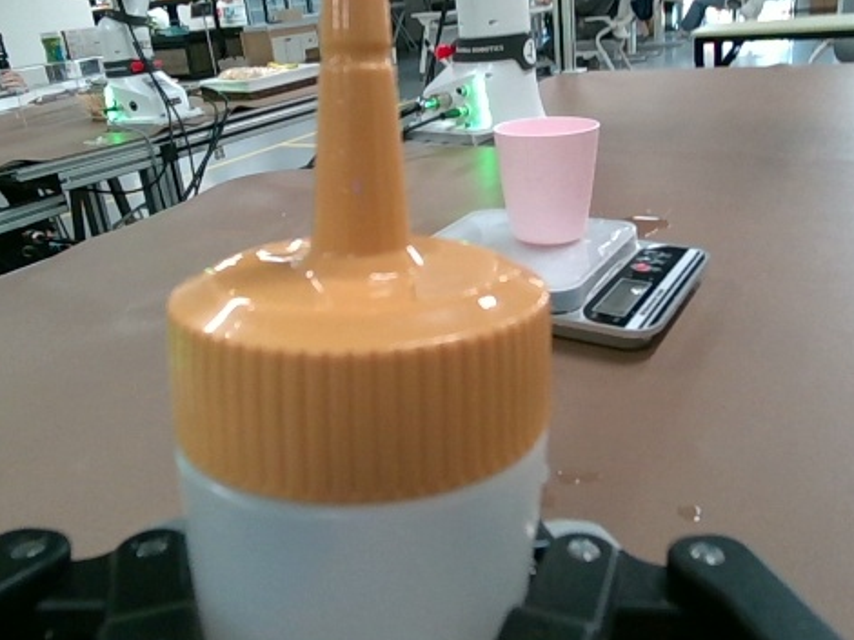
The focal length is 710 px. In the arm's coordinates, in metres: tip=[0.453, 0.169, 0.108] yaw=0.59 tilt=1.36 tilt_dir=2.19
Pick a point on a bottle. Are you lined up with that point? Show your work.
Bottle: pixel (364, 364)
Where the gripper would land if it went straight down: below the image
Offset right in the image ≈ 0.011 m
Offset up in the image ≈ -0.065 m (measured in the arm's xy plane; from this camera angle, the point appears above the landing spot)
Image right, in the arm's axes = (cos(yaw), sin(yaw)) = (cos(0.59), sin(0.59)) = (0.831, 0.556)
Image up, in the arm's axes = (-sin(yaw), cos(yaw)) = (-0.556, 0.831)
Move = offset right * image right + offset up * image up = 0.011 * (0.831, 0.556) + (-0.065) * (-0.556, 0.831) = (0.045, -0.048) m
Target = tip + move = (0.453, 0.169) + (0.045, -0.048) = (0.498, 0.121) m
Distance to move = sqrt(0.045^2 + (-0.048)^2) = 0.066 m
Lined up (within 0.02 m)? 0.066 >= 0.02, so no
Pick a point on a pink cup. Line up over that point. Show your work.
Pink cup: pixel (546, 151)
Where the gripper would land if it went straight down: below the image
Offset right in the image ≈ 0.086 m
Offset up in the image ≈ 0.333 m
Image right, in the arm's axes = (cos(yaw), sin(yaw)) = (cos(0.59), sin(0.59)) = (0.831, 0.556)
Image up, in the arm's axes = (-sin(yaw), cos(yaw)) = (-0.556, 0.831)
Move = offset right * image right + offset up * image up = 0.086 * (0.831, 0.556) + 0.333 * (-0.556, 0.831) = (-0.114, 0.325) m
Target = tip + move = (0.453, 0.169) + (-0.114, 0.325) = (0.339, 0.494) m
Distance to move = sqrt((-0.114)^2 + 0.325^2) = 0.344 m
Lined up already (within 0.02 m)? 0.344 >= 0.02, so no
